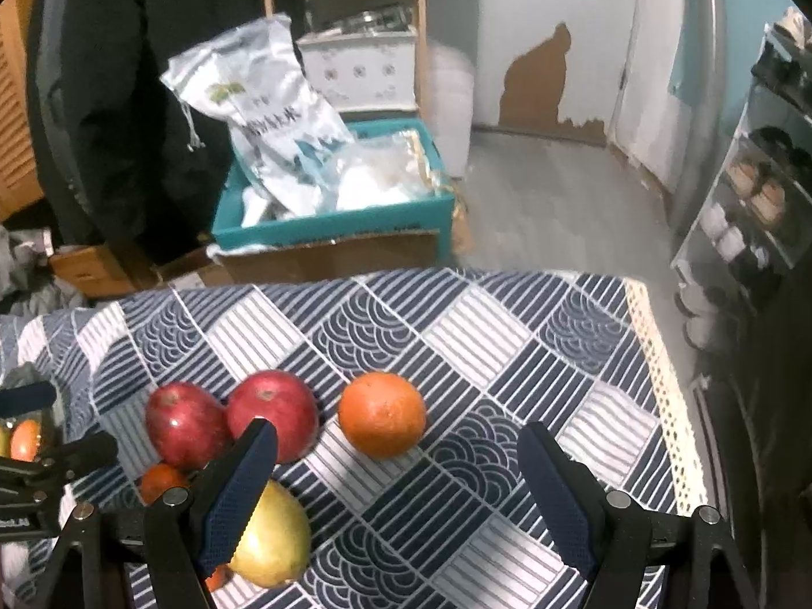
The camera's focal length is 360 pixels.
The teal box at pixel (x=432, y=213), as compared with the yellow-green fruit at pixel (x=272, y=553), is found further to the right in the image.
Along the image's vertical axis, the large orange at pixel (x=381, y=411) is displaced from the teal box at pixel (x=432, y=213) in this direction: down.
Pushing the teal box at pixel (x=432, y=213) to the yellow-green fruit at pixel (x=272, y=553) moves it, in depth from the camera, closer
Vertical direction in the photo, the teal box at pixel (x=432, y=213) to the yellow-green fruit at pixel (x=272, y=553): down.
